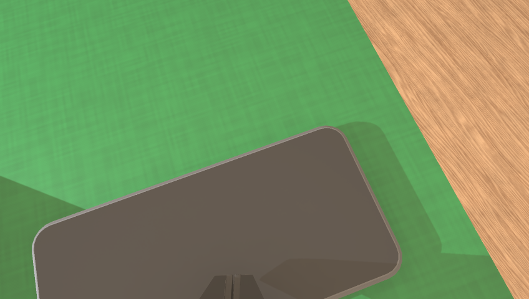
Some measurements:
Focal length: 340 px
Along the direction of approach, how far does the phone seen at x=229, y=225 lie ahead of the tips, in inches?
0.8 inches

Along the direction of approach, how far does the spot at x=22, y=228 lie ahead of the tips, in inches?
1.3 inches

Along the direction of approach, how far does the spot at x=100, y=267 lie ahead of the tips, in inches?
0.5 inches

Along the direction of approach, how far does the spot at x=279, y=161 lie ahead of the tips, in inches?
1.5 inches

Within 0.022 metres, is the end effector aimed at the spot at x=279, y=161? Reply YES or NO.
NO

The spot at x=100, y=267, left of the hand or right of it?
left

